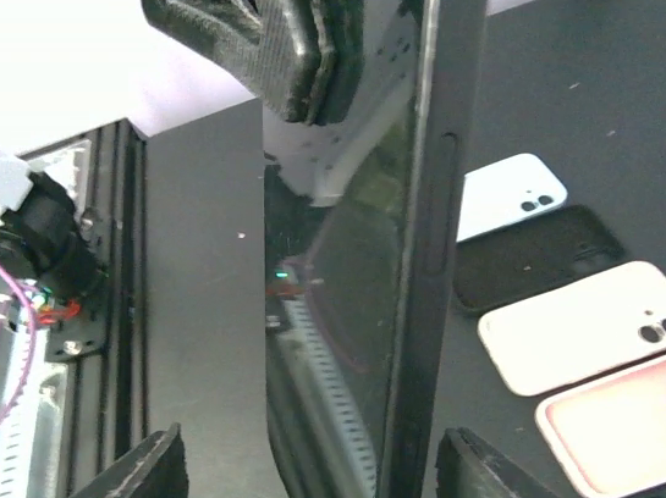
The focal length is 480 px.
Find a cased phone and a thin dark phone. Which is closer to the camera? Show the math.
Cased phone: pixel (617, 432), depth ≈ 33.8 cm
Thin dark phone: pixel (515, 263), depth ≈ 43.1 cm
Depths: 33.8 < 43.1
Closer to the camera: cased phone
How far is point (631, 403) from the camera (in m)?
0.35
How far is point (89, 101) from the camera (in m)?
0.71
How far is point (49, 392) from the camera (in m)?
0.49
